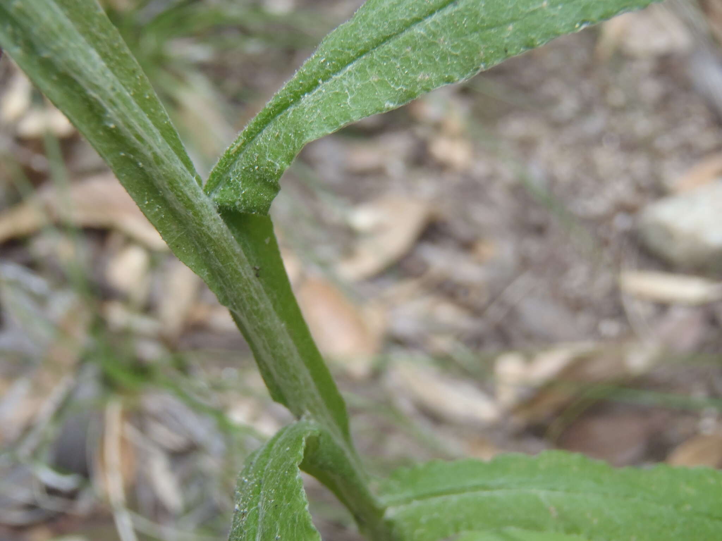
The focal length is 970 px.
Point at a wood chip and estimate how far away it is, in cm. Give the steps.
Position in the image: (443, 395)
Edge pixels: (390, 371), (498, 417)
Apparent size = sqrt((498 - 390)**2 + (417 - 371)**2) = 117 px
True size ~ 4.0 cm
Distance = focal length * true size / apparent size = 970 * 4.0 / 117 = 33.2 cm
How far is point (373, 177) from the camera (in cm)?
38.1
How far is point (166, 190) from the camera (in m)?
0.183
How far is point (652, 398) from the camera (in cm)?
31.8
